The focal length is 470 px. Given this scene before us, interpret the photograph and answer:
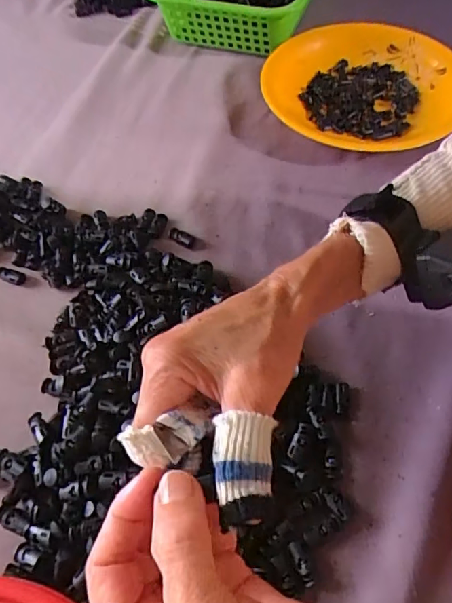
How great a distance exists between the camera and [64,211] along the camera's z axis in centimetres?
50.0

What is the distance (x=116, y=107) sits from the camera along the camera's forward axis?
1.951 feet

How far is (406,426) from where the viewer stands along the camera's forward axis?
1.187ft

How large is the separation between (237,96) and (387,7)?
1.955 ft

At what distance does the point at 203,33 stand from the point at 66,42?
0.671 feet

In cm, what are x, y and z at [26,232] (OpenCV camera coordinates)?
(-20.2, -7.1, 48.6)

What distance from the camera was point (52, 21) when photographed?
2.315 ft

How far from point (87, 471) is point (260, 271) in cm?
22.8

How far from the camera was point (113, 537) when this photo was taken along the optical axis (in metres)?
0.20

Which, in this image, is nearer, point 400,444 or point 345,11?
point 400,444

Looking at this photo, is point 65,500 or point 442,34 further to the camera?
point 442,34

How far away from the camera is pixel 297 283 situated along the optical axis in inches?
9.55

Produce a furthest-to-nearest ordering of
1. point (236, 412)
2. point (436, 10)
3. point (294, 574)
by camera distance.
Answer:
point (436, 10) → point (294, 574) → point (236, 412)

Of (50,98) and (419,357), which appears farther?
(50,98)

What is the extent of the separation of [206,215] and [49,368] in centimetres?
21.4

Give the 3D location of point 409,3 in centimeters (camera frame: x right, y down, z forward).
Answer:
(40.1, -65.2, 97.1)

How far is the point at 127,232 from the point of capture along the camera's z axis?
0.48 metres

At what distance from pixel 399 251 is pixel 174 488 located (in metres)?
0.18

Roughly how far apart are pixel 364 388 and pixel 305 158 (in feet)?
0.93

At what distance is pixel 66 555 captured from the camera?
32.0cm

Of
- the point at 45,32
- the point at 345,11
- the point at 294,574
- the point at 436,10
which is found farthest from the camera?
the point at 436,10

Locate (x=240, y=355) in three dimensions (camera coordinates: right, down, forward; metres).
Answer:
(0.007, 0.024, 0.213)

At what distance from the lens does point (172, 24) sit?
0.63 meters
